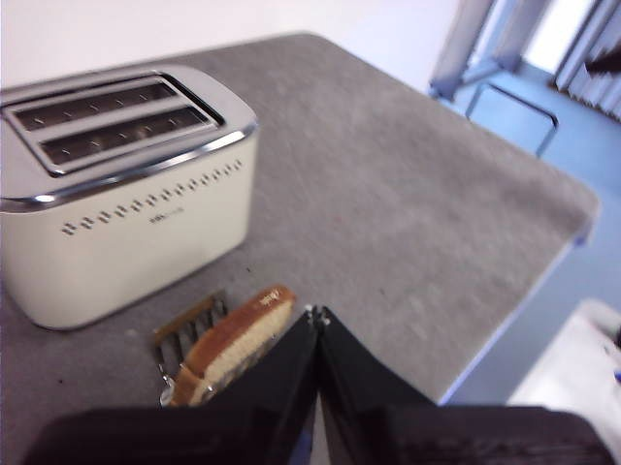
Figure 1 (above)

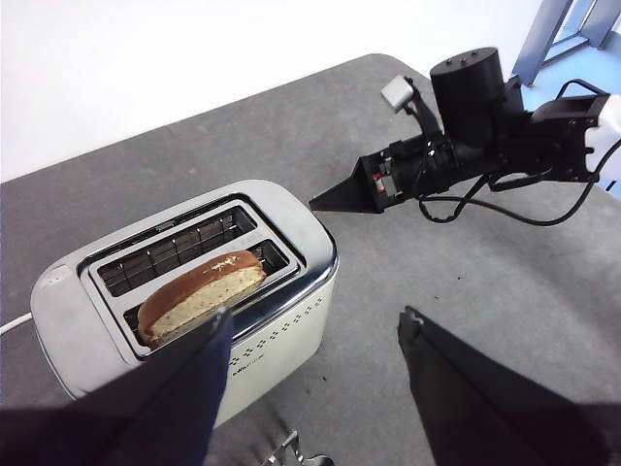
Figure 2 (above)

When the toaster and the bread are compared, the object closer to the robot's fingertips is the bread.
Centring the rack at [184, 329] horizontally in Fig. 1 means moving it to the right.
